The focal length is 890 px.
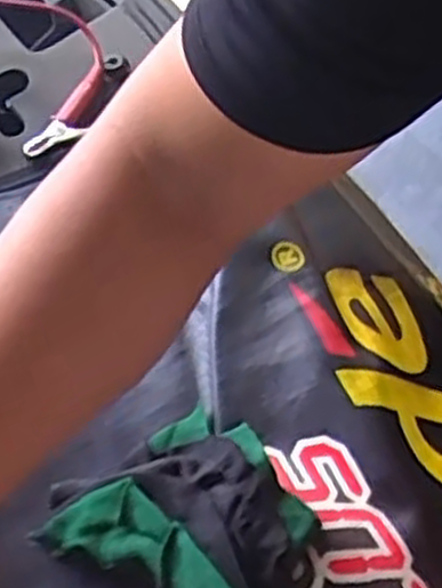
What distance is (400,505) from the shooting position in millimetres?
504

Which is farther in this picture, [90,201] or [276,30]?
[90,201]

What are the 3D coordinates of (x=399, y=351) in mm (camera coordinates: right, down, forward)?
(120, 38, 600)

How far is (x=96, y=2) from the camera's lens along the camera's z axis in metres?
0.72

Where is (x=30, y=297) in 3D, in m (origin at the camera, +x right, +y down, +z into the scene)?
(-0.083, 0.001, 0.386)

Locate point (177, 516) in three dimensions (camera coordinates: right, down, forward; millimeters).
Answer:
(-24, 125, 513)

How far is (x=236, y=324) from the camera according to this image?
56.1 centimetres

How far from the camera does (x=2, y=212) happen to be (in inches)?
24.18

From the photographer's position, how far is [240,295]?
569mm

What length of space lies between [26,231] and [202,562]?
8.38 inches

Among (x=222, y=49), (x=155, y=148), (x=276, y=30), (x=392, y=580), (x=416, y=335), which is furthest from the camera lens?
(x=416, y=335)

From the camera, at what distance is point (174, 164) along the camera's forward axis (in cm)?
37.4

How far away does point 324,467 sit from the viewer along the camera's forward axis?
1.691 ft

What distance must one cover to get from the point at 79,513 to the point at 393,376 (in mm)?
211

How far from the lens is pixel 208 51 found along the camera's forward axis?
34.0 cm

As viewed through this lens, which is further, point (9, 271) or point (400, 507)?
point (400, 507)

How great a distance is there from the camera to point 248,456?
51.3 centimetres

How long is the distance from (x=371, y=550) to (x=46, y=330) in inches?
8.62

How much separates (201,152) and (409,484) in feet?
0.82

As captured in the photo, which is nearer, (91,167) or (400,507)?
(91,167)

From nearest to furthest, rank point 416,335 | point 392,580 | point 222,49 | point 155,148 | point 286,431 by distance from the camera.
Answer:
point 222,49
point 155,148
point 392,580
point 286,431
point 416,335

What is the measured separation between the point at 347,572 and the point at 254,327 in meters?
0.16

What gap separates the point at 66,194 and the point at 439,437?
0.992 feet
